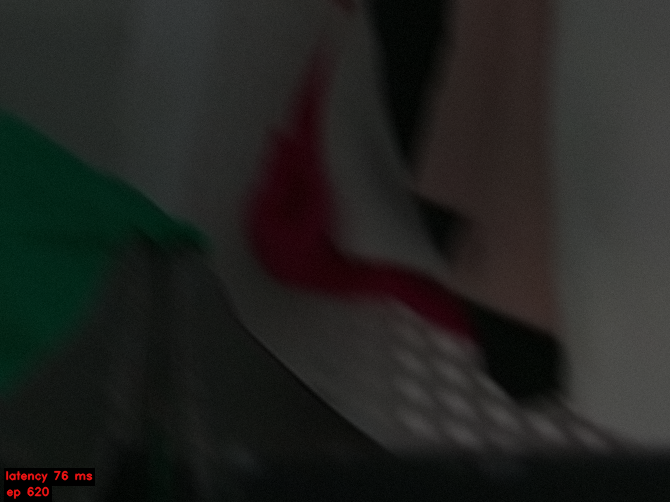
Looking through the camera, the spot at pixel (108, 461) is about 72 millimetres away.
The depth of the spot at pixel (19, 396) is 88 millimetres.
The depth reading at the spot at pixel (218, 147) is 229 millimetres.
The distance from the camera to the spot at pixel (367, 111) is 265 millimetres.
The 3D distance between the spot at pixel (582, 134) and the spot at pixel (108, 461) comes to 143 millimetres.
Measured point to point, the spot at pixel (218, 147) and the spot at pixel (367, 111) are 51 millimetres apart.
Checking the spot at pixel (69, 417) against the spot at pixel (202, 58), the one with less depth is the spot at pixel (69, 417).
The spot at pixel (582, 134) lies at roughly 196 millimetres from the camera.
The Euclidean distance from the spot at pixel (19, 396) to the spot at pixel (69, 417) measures 8 millimetres.
